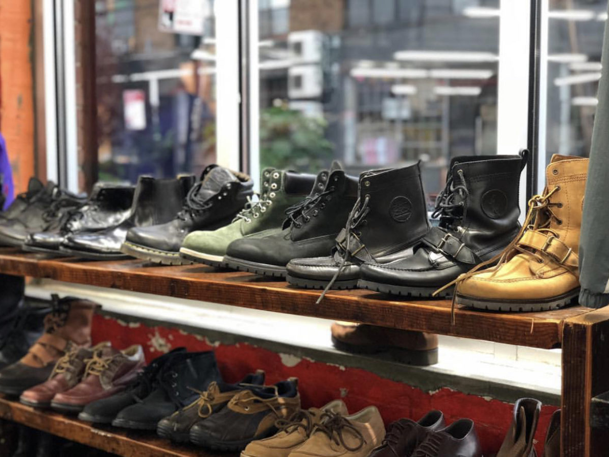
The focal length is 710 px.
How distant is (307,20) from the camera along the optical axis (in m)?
6.16

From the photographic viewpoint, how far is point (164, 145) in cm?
358

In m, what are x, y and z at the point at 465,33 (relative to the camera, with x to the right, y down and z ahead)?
(1.28, -1.55, 5.64)

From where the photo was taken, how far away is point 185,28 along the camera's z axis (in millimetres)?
3171

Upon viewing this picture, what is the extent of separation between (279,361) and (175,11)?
1.65 metres

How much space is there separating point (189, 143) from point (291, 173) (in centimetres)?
171

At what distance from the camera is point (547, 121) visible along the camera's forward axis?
6.65ft

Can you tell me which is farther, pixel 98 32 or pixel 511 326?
pixel 98 32

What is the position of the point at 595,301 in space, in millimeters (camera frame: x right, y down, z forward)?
(475, 119, 1154)

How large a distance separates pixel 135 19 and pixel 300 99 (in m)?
2.16

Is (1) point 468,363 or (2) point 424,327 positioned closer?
(2) point 424,327

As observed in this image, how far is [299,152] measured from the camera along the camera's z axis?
5094 mm

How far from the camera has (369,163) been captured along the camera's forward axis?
19.0 feet

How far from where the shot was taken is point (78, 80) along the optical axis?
328 centimetres

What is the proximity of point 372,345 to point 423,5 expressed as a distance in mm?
4588

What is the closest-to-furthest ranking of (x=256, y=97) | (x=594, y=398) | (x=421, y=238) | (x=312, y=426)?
1. (x=594, y=398)
2. (x=421, y=238)
3. (x=312, y=426)
4. (x=256, y=97)

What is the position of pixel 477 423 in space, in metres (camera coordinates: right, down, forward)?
(0.45, 0.51, 1.86)

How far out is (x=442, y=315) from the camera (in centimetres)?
122

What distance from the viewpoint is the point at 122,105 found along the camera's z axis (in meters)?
3.52

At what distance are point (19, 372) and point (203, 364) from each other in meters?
0.65

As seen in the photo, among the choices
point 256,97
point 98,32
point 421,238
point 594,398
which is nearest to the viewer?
point 594,398

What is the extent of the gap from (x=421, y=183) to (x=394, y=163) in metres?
4.17

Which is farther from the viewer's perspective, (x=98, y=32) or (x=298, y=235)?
(x=98, y=32)
